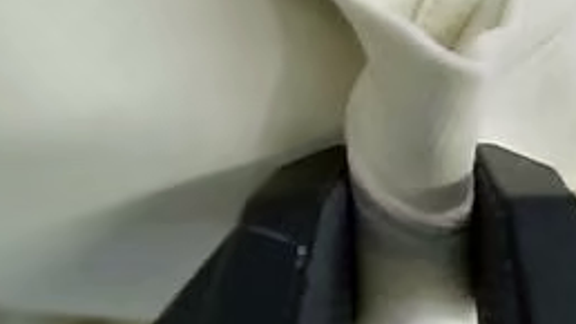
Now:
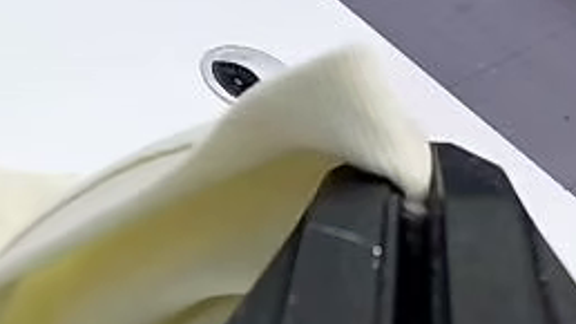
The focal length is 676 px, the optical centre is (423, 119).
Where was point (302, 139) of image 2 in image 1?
moved
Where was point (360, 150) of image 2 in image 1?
moved
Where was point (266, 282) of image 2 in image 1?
on the gripper
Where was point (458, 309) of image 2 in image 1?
on the gripper
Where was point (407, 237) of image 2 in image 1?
on the gripper
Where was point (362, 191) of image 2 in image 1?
on the gripper
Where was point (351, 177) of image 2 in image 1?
on the gripper
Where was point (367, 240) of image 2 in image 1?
on the gripper
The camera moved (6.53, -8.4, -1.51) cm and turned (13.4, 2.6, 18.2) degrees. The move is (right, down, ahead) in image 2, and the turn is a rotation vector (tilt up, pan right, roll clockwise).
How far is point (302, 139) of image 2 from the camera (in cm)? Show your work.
In image 1: it moved, so can't triangulate
Depth by eye ≈ 8.5 cm
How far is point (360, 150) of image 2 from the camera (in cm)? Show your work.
In image 1: it moved, so can't triangulate
Depth by eye ≈ 8.2 cm
